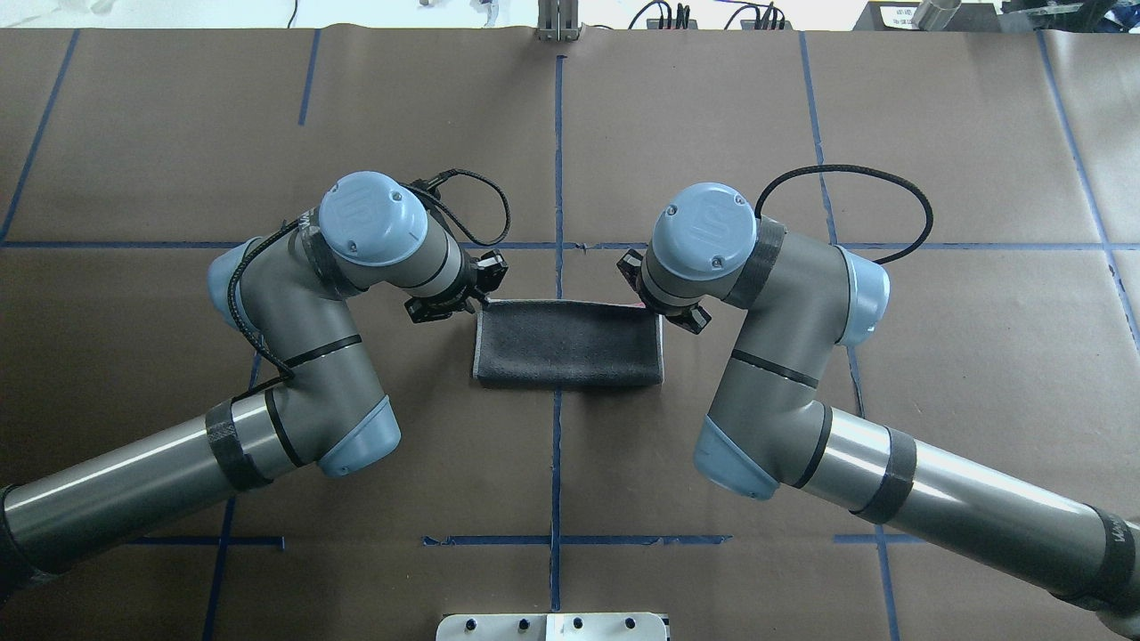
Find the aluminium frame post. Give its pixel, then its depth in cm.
(557, 20), 99.2 cm
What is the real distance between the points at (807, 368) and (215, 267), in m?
0.499
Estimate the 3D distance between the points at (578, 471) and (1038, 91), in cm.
95.1
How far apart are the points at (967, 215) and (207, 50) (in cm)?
122.3
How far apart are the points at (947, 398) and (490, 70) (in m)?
0.829
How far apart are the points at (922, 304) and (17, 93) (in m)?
1.404
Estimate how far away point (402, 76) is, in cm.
100.4
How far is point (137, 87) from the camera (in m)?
0.985
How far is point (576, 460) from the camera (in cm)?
79.1
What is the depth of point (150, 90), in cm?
98.3
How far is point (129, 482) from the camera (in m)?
0.486
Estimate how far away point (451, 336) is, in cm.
85.0
